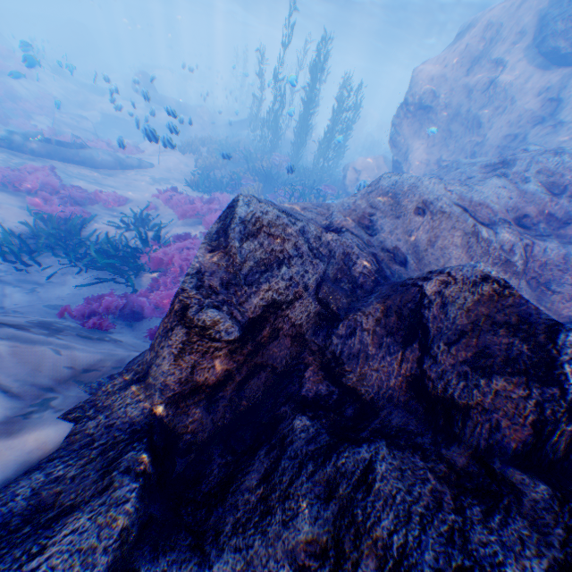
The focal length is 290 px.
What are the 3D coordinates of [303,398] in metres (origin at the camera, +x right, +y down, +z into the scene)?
(0.17, 1.09, 2.78)

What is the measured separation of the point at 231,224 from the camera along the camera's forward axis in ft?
10.6

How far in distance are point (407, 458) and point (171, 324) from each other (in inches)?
89.3

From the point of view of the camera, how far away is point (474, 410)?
2.21 m

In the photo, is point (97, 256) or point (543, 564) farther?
point (97, 256)

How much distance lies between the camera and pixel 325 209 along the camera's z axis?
5227 millimetres

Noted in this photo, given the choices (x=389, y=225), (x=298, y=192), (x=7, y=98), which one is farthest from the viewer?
(x=7, y=98)

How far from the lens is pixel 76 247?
7934 mm

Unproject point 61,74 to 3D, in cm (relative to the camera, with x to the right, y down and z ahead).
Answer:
(-1927, -1812, 2452)

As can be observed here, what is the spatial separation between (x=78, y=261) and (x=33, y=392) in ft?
20.7

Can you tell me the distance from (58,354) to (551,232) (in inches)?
352

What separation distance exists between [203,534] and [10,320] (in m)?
3.78

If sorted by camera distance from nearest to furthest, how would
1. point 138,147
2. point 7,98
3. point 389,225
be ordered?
point 389,225
point 138,147
point 7,98

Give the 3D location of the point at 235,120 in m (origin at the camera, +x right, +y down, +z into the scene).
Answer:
(-5.59, -18.36, 31.67)

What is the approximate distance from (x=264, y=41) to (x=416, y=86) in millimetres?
72525

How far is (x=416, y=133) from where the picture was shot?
1377 centimetres

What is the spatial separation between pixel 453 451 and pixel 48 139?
57.7 ft

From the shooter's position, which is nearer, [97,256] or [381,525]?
[381,525]

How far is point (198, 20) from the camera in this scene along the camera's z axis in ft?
204

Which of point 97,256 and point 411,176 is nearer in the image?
point 411,176

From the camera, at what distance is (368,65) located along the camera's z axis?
5844 cm

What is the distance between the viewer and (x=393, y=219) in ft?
17.2

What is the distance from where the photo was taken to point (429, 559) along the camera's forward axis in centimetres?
159
